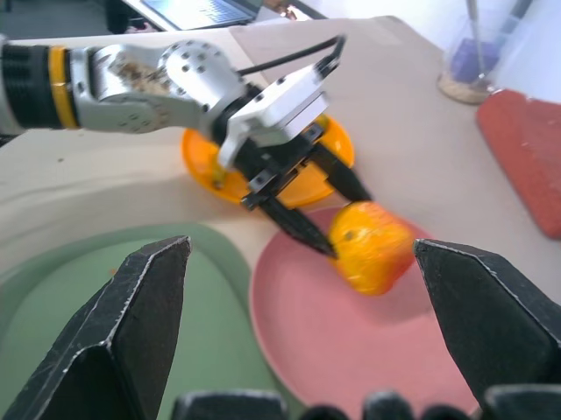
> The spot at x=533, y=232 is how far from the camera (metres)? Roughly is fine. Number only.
0.39
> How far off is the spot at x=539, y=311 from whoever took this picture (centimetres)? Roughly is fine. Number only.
6
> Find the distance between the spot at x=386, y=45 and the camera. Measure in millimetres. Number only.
684
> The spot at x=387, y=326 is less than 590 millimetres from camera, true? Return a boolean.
True
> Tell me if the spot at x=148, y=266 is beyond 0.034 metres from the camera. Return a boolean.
True
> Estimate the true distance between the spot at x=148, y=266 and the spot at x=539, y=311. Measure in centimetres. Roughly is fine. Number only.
8
